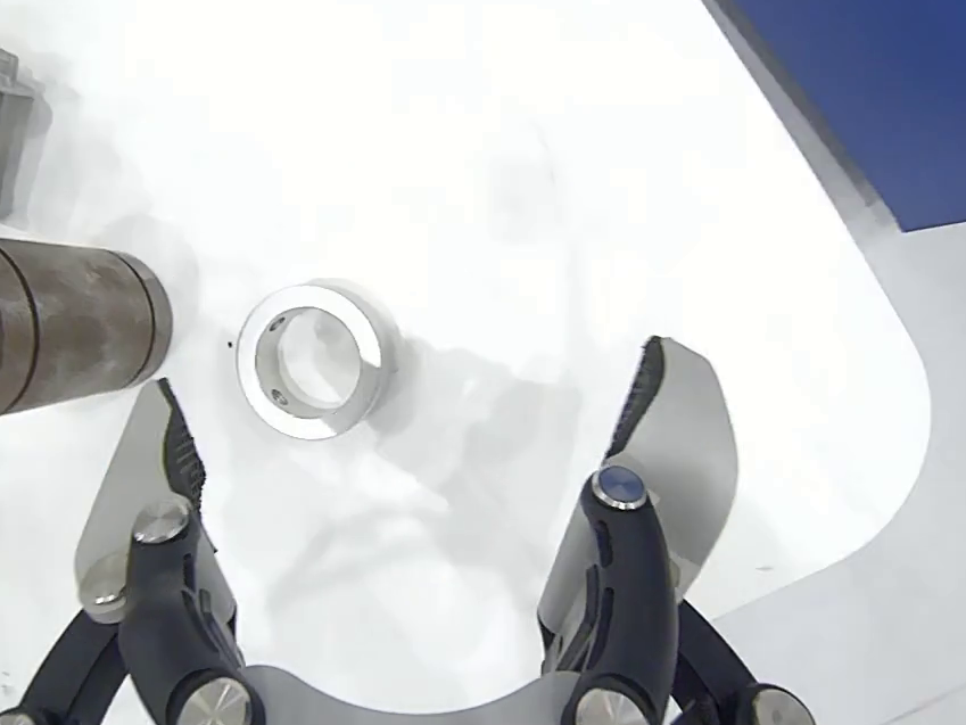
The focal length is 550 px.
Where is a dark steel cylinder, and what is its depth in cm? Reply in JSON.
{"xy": [36, 299], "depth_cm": 14.5}
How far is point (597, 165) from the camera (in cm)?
16.4
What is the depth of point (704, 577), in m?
0.17
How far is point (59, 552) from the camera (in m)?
0.22
